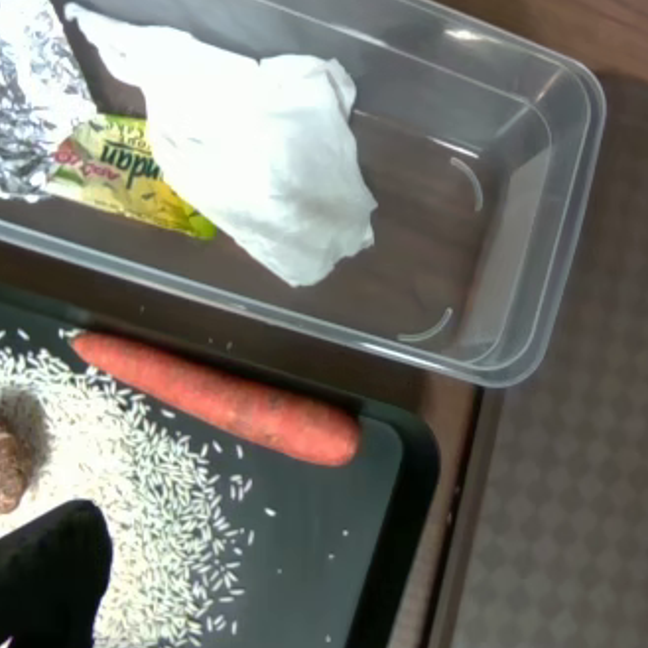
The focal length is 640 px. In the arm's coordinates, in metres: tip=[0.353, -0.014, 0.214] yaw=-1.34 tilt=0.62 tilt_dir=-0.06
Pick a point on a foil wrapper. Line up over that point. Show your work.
Foil wrapper: pixel (8, 105)
Where the gripper would land: (324, 435)
Error right in the image ≈ -0.144 m
Error up in the image ≈ 0.143 m
Image right, in the arm's axes = (cos(yaw), sin(yaw)) = (cos(-1.34), sin(-1.34)) = (0.229, -0.973)
Image up, in the arm's axes = (-sin(yaw), cos(yaw)) = (0.973, 0.229)
Move = error right · image right + error up · image up = -0.144 · (0.229, -0.973) + 0.143 · (0.973, 0.229) = (0.106, 0.173) m
New position = tip + move = (0.353, -0.014) + (0.106, 0.173) = (0.459, 0.159) m
Length of the move = √(0.106² + 0.173²) = 0.203 m
Lined up to begin with (within 0.02 m)? 0.203 ≥ 0.02, so no
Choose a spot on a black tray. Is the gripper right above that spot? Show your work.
Black tray: pixel (337, 540)
Where the gripper would land: (324, 435)
Error right in the image ≈ 0.009 m
Error up in the image ≈ -0.052 m
Image right, in the arm's axes = (cos(yaw), sin(yaw)) = (cos(-1.34), sin(-1.34)) = (0.229, -0.973)
Image up, in the arm's axes = (-sin(yaw), cos(yaw)) = (0.973, 0.229)
Move = error right · image right + error up · image up = 0.009 · (0.229, -0.973) + (-0.052) · (0.973, 0.229) = (-0.049, -0.021) m
New position = tip + move = (0.353, -0.014) + (-0.049, -0.021) = (0.304, -0.035) m
Length of the move = √((-0.049)² + (-0.021)²) = 0.053 m
Lined up (within 0.02 m)? 0.053 ≥ 0.02, so no
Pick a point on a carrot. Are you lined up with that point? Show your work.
Carrot: pixel (255, 410)
Where the gripper would land: (324, 435)
Error right in the image ≈ -0.031 m
Error up in the image ≈ 0.010 m
Image right, in the arm's axes = (cos(yaw), sin(yaw)) = (cos(-1.34), sin(-1.34)) = (0.229, -0.973)
Image up, in the arm's axes = (-sin(yaw), cos(yaw)) = (0.973, 0.229)
Move = error right · image right + error up · image up = -0.031 · (0.229, -0.973) + 0.010 · (0.973, 0.229) = (0.003, 0.032) m
New position = tip + move = (0.353, -0.014) + (0.003, 0.032) = (0.356, 0.018) m
Length of the move = √(0.003² + 0.032²) = 0.032 m
Lined up (within 0.02 m)? 0.032 ≥ 0.02, so no
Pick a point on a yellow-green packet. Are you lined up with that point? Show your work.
Yellow-green packet: pixel (105, 176)
Where the gripper would land: (324, 435)
Error right in the image ≈ -0.103 m
Error up in the image ≈ 0.114 m
Image right, in the arm's axes = (cos(yaw), sin(yaw)) = (cos(-1.34), sin(-1.34)) = (0.229, -0.973)
Image up, in the arm's axes = (-sin(yaw), cos(yaw)) = (0.973, 0.229)
Move = error right · image right + error up · image up = -0.103 · (0.229, -0.973) + 0.114 · (0.973, 0.229) = (0.087, 0.126) m
New position = tip + move = (0.353, -0.014) + (0.087, 0.126) = (0.440, 0.112) m
Length of the move = √(0.087² + 0.126²) = 0.153 m
Lined up (within 0.02 m)? 0.153 ≥ 0.02, so no
